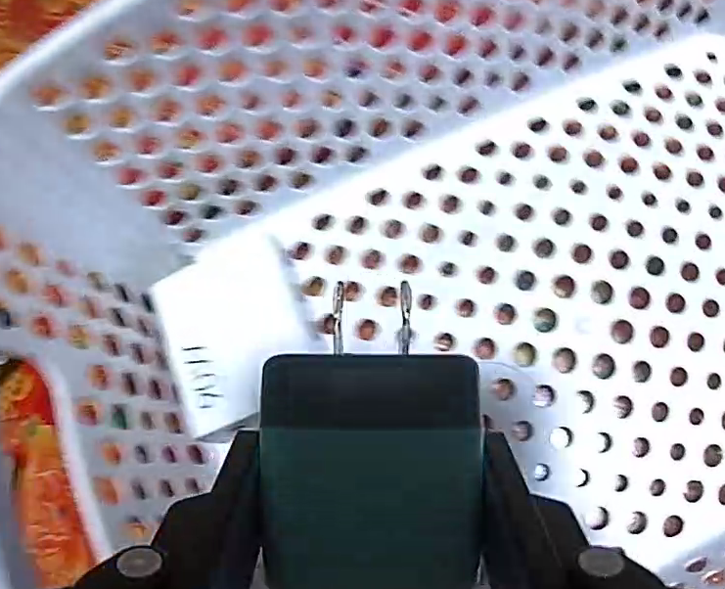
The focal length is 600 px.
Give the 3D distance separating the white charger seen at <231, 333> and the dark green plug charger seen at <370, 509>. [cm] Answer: 10.8 cm
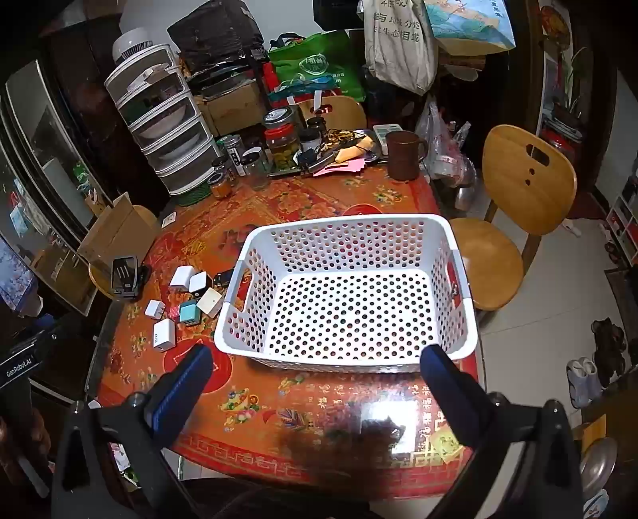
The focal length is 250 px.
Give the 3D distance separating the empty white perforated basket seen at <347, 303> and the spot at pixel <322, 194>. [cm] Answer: 34.1 cm
